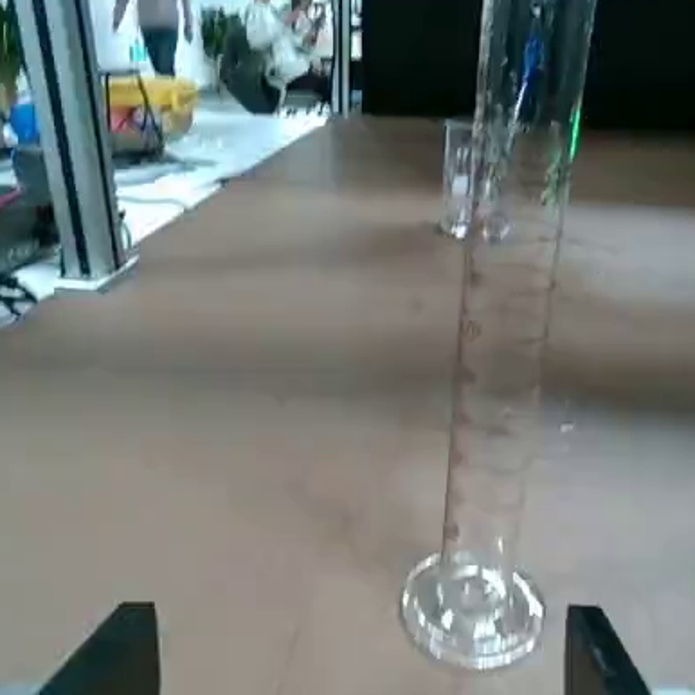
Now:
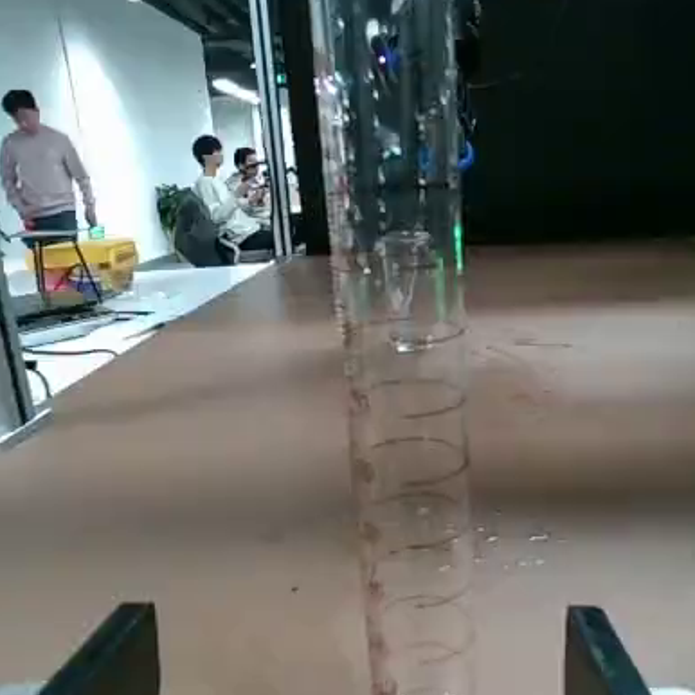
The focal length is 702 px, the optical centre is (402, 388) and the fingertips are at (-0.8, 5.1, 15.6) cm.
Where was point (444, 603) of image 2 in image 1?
[509, 475]
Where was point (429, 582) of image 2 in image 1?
[501, 458]
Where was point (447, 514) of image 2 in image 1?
[521, 411]
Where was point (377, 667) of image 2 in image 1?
[449, 512]
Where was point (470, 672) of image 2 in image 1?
[516, 525]
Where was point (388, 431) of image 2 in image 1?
[488, 329]
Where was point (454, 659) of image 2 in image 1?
[505, 515]
